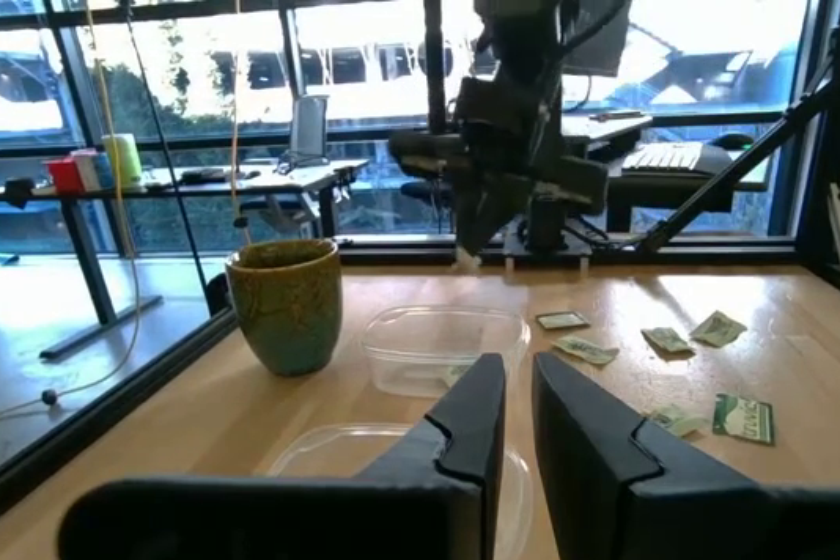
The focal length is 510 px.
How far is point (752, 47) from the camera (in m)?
2.784
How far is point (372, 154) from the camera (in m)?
3.192
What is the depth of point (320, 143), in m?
2.863
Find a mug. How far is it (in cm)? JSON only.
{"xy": [282, 272], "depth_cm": 42.9}
